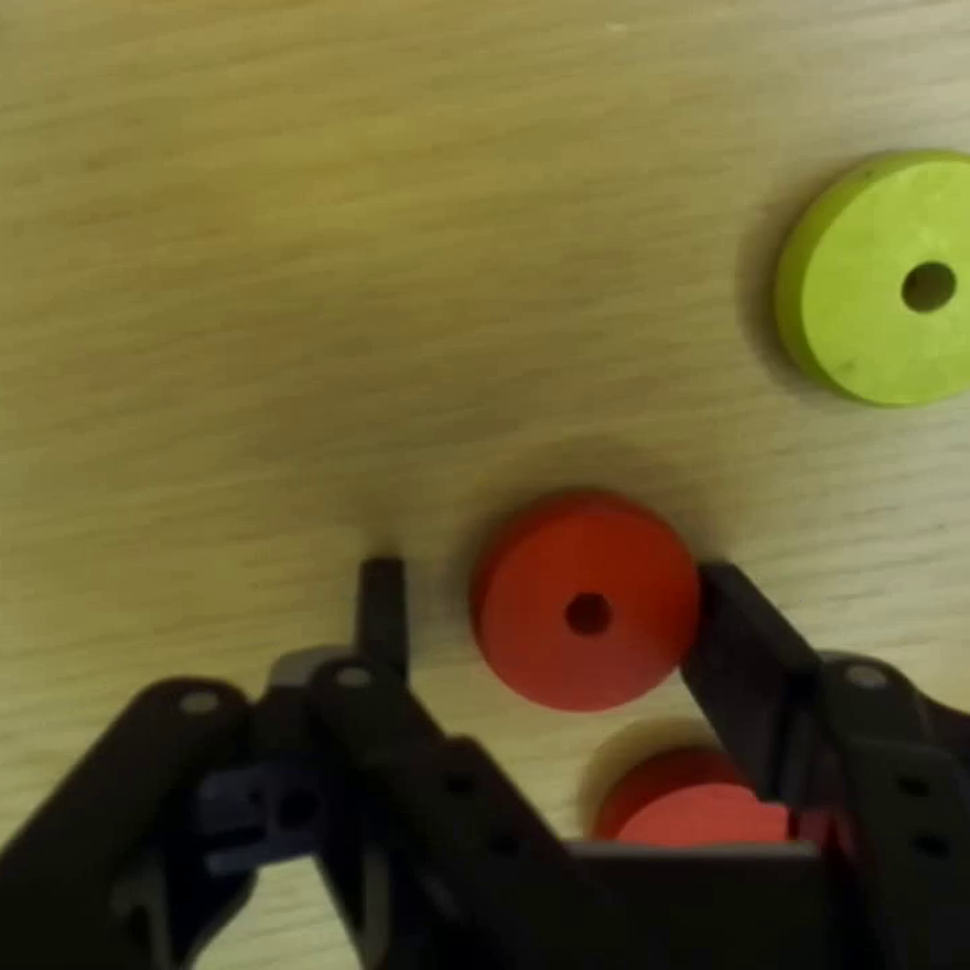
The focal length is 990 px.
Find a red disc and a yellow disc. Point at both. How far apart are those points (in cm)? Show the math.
Red disc: pixel (586, 595), depth ≈ 15.7 cm
Yellow disc: pixel (911, 275), depth ≈ 14.7 cm
Offset in the image plane ≈ 6.7 cm
Depth offset = 15.7 − 14.7 = 1.0 cm
Straight-line distance = √(offset in the image plane² + depth offset²) = √(6.7² + 1.0²) = 6.8 cm
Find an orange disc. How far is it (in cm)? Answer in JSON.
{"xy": [682, 802], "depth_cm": 17.2}
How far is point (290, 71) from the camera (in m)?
0.14
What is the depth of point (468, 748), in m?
0.10
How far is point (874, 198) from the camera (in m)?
0.14
